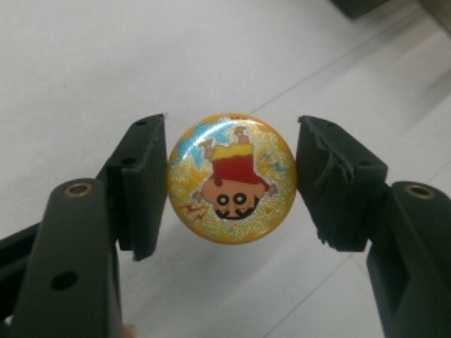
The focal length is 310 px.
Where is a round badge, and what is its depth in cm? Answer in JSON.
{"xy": [230, 165], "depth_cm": 9.2}
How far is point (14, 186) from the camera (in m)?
0.144
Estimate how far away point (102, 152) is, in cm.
15.6
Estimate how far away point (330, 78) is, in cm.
19.5
